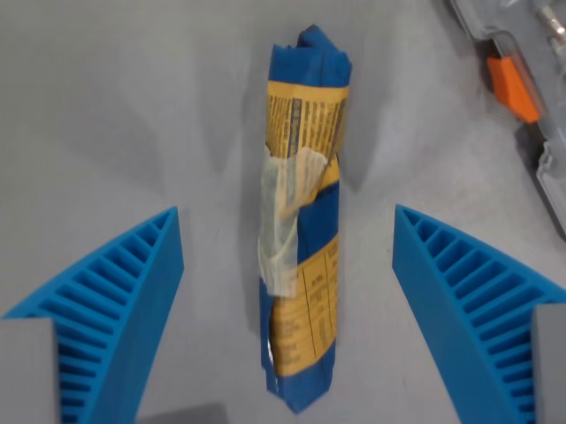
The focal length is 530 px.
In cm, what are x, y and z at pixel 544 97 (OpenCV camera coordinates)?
(9.2, -4.3, 19.2)

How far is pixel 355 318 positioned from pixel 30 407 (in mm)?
187

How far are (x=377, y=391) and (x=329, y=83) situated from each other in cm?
16.6

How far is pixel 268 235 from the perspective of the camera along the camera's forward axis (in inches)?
7.89

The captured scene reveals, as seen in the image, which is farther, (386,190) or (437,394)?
(437,394)

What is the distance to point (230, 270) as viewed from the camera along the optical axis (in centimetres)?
24.2

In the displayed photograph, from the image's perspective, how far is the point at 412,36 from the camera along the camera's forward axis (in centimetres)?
20.4

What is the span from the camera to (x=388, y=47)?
206 millimetres

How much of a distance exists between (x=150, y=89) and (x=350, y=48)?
0.259 feet

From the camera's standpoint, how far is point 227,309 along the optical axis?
0.250 meters

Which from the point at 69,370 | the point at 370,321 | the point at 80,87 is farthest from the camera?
the point at 370,321

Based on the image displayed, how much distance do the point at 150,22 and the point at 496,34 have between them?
0.124 metres

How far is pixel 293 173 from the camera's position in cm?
18.7

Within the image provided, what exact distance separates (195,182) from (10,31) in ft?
0.289

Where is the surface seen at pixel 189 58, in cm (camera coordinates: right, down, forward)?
(-3.7, -6.1, 20.6)

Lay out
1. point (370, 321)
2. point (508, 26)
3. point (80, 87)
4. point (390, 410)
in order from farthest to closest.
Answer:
point (390, 410) > point (370, 321) > point (80, 87) > point (508, 26)

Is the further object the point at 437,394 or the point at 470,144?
the point at 437,394

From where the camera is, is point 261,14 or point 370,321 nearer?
point 261,14

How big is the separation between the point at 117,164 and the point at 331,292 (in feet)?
0.341

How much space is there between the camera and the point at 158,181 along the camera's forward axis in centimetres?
22.5

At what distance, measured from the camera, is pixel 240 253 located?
0.783 ft

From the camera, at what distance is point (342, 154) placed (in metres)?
0.222

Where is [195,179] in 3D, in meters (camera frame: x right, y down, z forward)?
(-0.038, -0.016, 0.225)
